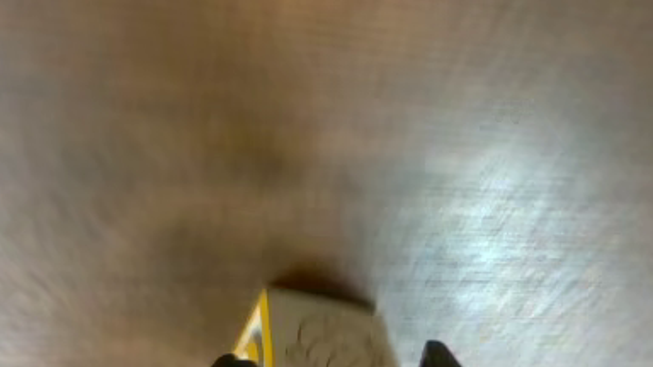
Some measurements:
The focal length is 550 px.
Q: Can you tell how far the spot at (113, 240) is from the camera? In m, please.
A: 0.111
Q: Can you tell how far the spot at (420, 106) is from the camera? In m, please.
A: 0.107
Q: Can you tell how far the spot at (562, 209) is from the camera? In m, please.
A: 0.126
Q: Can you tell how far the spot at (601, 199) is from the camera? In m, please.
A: 0.126
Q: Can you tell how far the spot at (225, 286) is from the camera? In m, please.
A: 0.122
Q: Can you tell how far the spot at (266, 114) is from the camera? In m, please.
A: 0.102
